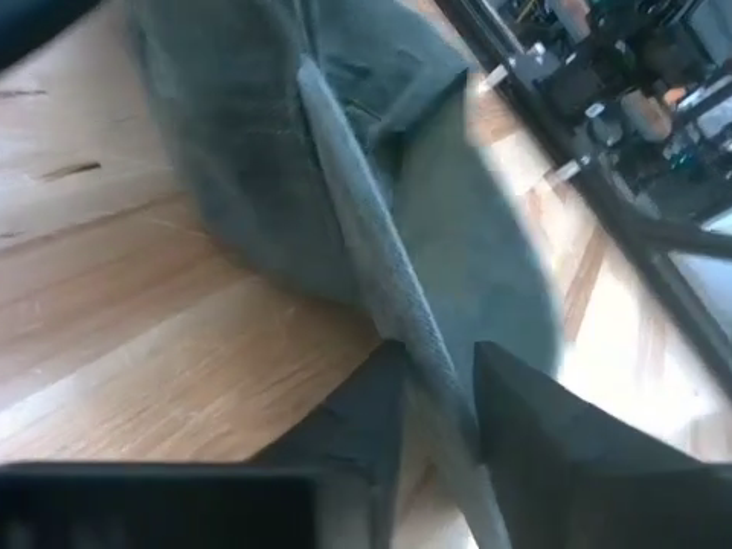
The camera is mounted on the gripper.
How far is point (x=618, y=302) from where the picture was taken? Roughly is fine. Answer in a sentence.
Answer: The distance from the camera to point (x=618, y=302) is 38cm.
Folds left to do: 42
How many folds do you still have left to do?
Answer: 42 folds
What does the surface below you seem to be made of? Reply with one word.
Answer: Wood
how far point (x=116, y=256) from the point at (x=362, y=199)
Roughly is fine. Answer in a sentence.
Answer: The estimated distance from the point at (x=362, y=199) to point (x=116, y=256) is 7cm.
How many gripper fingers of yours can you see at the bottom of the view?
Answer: I can see two gripper fingers.
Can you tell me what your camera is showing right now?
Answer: My dark gripper jaws are around part of a greyish-green fabric item above a light brown surface, with a dark frame and blurry equipment in the upper right.
